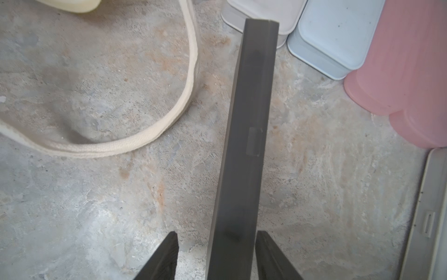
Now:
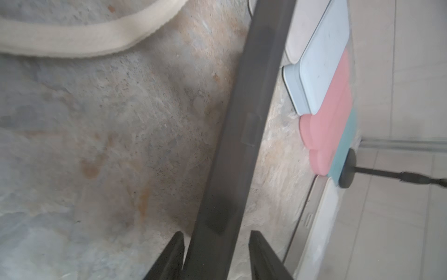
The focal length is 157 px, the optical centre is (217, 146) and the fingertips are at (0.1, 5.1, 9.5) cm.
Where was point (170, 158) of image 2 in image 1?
[176, 159]
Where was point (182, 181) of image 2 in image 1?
[190, 177]
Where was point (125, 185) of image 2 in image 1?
[146, 182]
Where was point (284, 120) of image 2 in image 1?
[312, 94]
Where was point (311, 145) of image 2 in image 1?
[385, 109]
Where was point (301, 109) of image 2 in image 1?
[336, 73]
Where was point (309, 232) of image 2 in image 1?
[434, 242]
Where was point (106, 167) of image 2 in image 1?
[133, 171]
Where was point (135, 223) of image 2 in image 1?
[157, 212]
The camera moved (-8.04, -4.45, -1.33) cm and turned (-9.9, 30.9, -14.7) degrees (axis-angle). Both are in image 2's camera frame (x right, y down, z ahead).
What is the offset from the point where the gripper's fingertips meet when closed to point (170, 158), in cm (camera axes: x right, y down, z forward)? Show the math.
Same point in image 1: (176, 159)
Lens distortion: small
Corrected for the turn = (176, 159) rotated by (9.9, -30.9, 14.7) degrees = (58, 102)
Shift in x = 58 − 170 = -112 px
Pixels from centre = 58 − 217 = -159 px
Depth = (focal length × move right − pixels from centre × move ahead) ÷ shift = (157 × (-8.04) − (-159) × (-1.33)) ÷ (-112) = (-1262.28 − 211.47) ÷ (-112) = -1473.75 ÷ (-112) = 13.2 cm
Right of the camera = (x − centre x) × depth ÷ focal length = (170 − 217) × 13.2 ÷ 157 = -4.0 cm
Down from the camera = (y − centre y) × depth ÷ focal length = (158 − 146) × 13.2 ÷ 157 = 1.0 cm
Offset = (right, down, depth) − fingertips = (-4.0, 1.0, 13.2) − (0.1, 5.1, 9.5) = (-4.1, -4.1, 3.7) cm
Would closing now pinch that exact spot? no
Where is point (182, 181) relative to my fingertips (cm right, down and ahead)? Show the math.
Same point in image 1: (190, 177)
Lens distortion: small
Corrected for the turn = (190, 177) rotated by (9.9, -30.9, 14.7) degrees = (78, 131)
Shift in x = 78 − 182 = -104 px
Pixels from centre = 78 − 217 = -139 px
Depth = (focal length × move right − pixels from centre × move ahead) ÷ shift = (157 × (-8.04) − (-139) × (-1.33)) ÷ (-104) = (-1262.28 − 184.87) ÷ (-104) = -1447.15 ÷ (-104) = 13.9 cm
Right of the camera ≈ -3.1 cm
Down from the camera ≈ 2.9 cm
Offset = (right, down, depth) − fingertips = (-3.1, 2.9, 13.9) − (0.1, 5.1, 9.5) = (-3.2, -2.2, 4.4) cm
Would closing now pinch that exact spot? no
